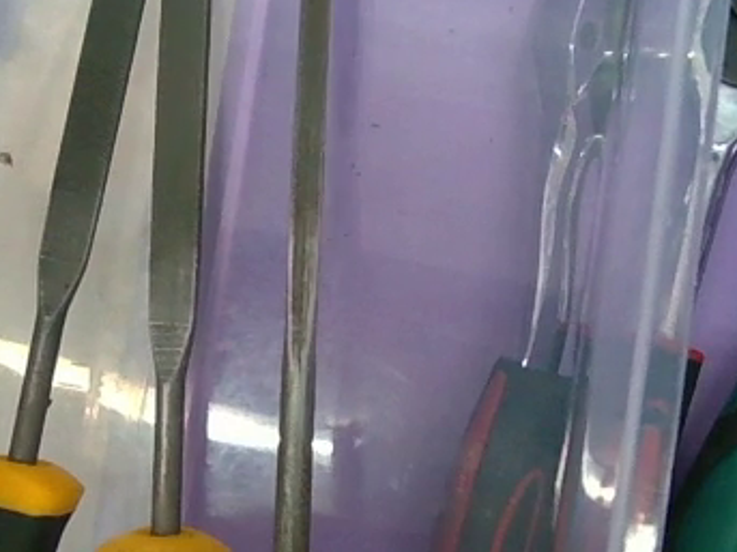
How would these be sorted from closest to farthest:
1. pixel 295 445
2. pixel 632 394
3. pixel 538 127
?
pixel 295 445, pixel 632 394, pixel 538 127

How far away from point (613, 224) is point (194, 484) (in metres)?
0.107

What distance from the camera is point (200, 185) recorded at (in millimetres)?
111

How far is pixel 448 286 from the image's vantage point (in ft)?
0.611

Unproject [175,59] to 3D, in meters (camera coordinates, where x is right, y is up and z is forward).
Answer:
(-0.027, 0.030, 0.115)

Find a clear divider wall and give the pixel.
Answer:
(673, 205)

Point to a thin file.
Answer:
(299, 205)

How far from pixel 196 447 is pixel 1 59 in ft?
0.351

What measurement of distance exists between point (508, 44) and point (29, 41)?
0.375 feet

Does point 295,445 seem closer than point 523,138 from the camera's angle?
Yes

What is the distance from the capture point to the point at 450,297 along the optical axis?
0.609 feet

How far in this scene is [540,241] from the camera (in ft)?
0.604

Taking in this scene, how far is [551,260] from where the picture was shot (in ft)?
0.601

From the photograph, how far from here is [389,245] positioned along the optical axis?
18.9 cm

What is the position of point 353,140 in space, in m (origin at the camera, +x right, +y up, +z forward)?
(-0.004, 0.030, 0.192)

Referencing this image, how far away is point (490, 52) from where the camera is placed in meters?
0.191

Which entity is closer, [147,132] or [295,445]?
[295,445]

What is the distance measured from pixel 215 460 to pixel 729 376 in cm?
11.0

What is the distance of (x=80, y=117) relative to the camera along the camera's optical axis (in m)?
0.115
